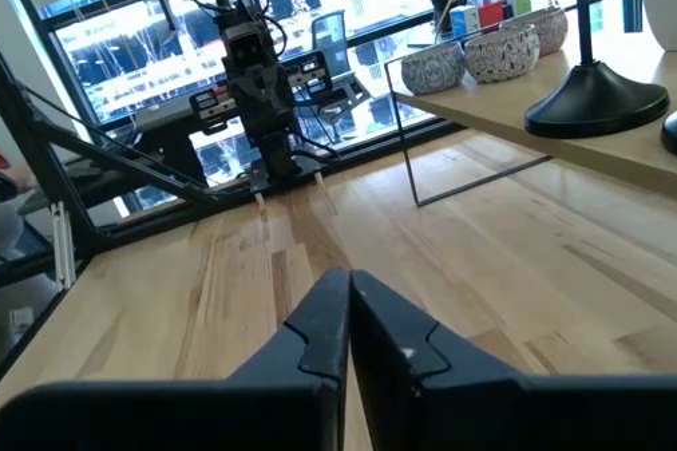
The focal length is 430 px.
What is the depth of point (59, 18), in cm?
361.4
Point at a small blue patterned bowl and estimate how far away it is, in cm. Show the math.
Position in the image: (432, 67)
Endpoints: (403, 80), (465, 59)
Apparent size = sqrt((465 - 403)**2 + (80 - 59)**2) = 65 px
True size ~ 6.3 cm
Distance = focal length * true size / apparent size = 430 * 6.3 / 65 = 41.7 cm
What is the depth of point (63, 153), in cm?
92.7
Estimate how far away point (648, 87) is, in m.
0.228
